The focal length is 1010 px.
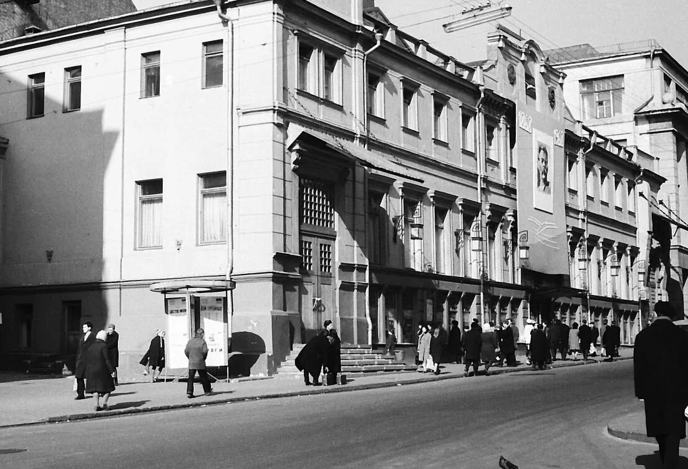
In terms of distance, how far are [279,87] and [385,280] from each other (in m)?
9.02

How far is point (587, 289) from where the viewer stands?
5655 cm

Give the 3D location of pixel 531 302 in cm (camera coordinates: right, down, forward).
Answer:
(924, 337, 4993)

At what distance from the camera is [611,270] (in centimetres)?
6165

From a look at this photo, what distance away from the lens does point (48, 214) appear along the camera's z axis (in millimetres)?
35666

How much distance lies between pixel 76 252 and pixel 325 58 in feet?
35.6

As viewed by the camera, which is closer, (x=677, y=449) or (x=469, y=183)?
(x=677, y=449)

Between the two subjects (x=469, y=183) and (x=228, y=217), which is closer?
(x=228, y=217)

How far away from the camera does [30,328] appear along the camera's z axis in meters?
35.5

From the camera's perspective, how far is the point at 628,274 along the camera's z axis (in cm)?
6532

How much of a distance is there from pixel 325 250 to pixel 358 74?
6713 mm

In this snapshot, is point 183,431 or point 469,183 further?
point 469,183

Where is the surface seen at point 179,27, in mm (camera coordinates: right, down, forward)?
(-5410, -6820, 33485)

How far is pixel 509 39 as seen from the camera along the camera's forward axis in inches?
1926

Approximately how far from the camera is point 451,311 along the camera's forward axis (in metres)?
42.6

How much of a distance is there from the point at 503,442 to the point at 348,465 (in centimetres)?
324

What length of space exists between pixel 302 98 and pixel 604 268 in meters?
33.4

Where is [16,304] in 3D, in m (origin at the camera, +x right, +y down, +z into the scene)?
(-11.56, 2.46, 35.85)

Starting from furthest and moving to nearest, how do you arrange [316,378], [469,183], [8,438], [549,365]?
[469,183]
[549,365]
[316,378]
[8,438]

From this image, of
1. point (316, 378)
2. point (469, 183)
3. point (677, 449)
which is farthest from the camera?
point (469, 183)

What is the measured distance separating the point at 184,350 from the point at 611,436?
504 inches

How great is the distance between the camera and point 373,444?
13526mm

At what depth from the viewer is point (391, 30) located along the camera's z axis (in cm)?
3895
